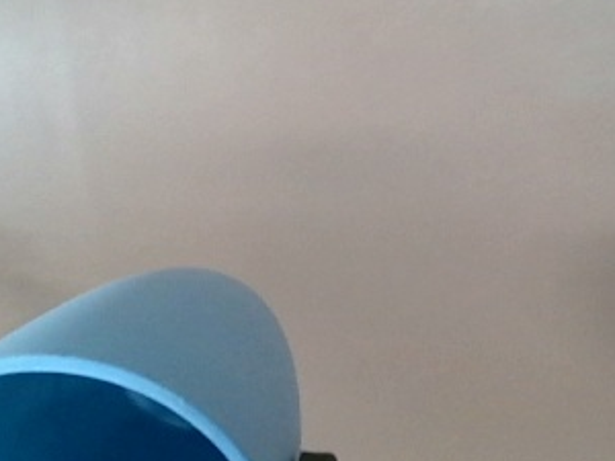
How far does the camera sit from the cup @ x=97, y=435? Maybe 8.3 inches.
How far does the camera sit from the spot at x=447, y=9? Maybe 16.8 inches.
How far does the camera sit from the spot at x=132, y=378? Maybe 4.8 inches.
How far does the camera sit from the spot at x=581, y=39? Maybe 14.9 inches.
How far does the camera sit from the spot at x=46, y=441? Maybe 7.5 inches.
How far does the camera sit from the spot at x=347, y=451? Maybe 22.0 inches.
